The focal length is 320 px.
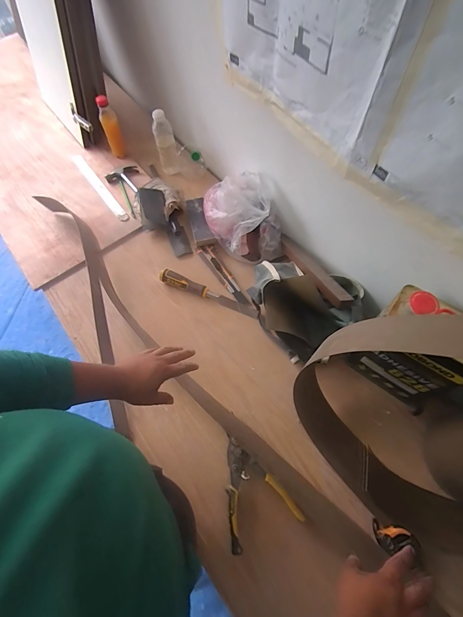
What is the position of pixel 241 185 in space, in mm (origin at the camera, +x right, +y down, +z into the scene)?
(27, -328, 847)

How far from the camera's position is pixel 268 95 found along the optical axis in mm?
584

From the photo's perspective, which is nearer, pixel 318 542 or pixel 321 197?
pixel 318 542

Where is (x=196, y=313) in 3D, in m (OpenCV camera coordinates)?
(-0.089, 0.014, 0.808)

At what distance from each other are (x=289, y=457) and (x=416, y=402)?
0.292 m

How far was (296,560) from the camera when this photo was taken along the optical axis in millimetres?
560

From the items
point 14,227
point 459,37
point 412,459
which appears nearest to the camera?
point 459,37

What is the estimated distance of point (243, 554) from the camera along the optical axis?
59.5 cm

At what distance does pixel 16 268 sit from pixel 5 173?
74.2 centimetres

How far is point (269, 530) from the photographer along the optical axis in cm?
59.7

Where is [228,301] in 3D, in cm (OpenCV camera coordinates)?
(-0.9, -1.8, 81.4)

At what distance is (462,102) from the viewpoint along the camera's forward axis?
0.341 m

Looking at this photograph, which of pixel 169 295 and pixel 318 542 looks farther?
pixel 169 295

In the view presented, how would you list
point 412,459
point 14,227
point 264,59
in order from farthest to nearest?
point 14,227 > point 412,459 > point 264,59

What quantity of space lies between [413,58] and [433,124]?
7.4 centimetres

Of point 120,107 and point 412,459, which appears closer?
point 412,459

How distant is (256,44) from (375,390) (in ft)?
2.340

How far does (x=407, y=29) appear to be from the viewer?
0.331 metres

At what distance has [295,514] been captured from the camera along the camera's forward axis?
591 mm

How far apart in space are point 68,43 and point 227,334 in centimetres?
92.6

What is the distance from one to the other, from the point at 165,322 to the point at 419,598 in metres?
0.674

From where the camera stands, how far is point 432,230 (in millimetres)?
452

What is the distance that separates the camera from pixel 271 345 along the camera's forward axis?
750 millimetres
